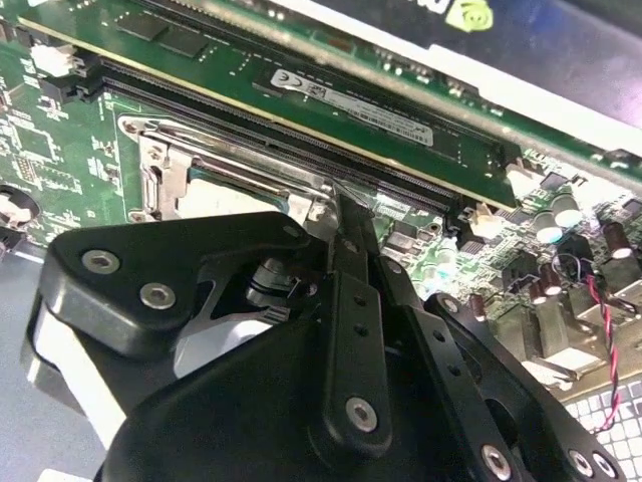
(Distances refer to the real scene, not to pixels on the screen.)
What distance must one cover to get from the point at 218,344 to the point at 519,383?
0.195m

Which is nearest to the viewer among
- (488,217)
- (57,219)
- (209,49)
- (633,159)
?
(633,159)

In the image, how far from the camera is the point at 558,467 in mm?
77

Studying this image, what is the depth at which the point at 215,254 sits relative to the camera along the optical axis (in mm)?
92

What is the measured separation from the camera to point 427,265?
180 millimetres

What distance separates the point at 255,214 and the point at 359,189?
54 millimetres

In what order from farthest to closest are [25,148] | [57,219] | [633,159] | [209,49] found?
[57,219] → [25,148] → [209,49] → [633,159]

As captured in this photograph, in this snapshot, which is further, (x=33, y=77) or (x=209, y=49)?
(x=33, y=77)

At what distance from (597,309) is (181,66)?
17.3 cm

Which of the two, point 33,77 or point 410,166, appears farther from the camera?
point 33,77

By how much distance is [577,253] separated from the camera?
0.478 feet

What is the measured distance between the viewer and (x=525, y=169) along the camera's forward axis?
116mm

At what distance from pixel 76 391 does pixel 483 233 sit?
123mm

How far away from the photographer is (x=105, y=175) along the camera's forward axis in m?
0.179

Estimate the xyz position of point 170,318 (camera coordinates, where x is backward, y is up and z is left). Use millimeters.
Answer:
(-71, -14, 27)

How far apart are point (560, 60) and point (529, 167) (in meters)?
0.095

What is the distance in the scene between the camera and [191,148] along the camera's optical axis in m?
0.152

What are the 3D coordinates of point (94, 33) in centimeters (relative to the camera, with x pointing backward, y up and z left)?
(-9.8, 5.1, 5.6)

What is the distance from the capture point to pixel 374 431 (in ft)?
0.206

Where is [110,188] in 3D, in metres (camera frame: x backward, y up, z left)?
(-0.185, 0.023, 0.098)

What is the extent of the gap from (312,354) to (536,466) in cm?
5.3

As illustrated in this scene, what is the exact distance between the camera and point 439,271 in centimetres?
17.4

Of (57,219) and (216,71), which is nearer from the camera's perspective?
(216,71)
